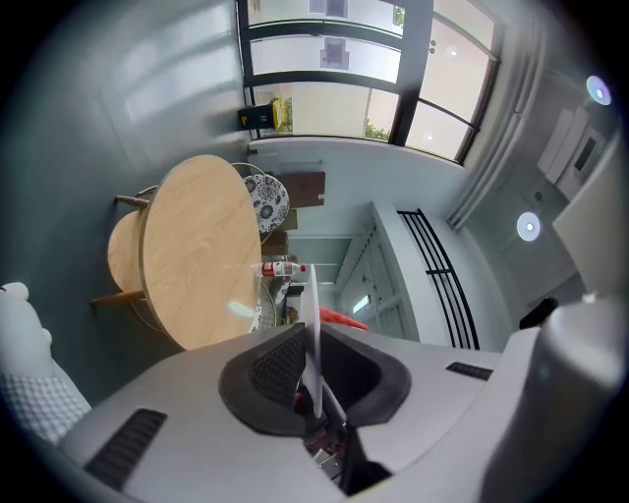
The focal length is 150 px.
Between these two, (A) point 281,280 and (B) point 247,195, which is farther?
(A) point 281,280

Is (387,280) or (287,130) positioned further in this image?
(387,280)

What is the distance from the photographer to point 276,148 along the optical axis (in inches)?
80.22

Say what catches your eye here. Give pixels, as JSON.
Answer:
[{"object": "plate", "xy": [313, 334]}, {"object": "watermelon", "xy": [344, 317]}]

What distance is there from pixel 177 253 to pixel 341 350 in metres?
0.291

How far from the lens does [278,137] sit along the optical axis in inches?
82.59

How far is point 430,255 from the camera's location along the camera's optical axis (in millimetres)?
2311

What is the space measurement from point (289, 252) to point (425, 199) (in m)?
3.724

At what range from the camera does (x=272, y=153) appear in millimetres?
2006

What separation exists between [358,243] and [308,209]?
1.693 meters

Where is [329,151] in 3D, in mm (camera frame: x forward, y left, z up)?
(2103, -281, 1586)

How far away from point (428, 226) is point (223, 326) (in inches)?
146.05

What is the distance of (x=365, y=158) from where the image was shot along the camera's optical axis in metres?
2.178

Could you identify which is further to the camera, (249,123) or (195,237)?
(249,123)

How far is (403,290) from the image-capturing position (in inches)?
73.05

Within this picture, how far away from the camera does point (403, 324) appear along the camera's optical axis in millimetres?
2018

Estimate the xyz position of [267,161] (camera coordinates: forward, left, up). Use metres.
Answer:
(2.062, 0.689, 1.397)

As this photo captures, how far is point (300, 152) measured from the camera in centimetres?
210.7
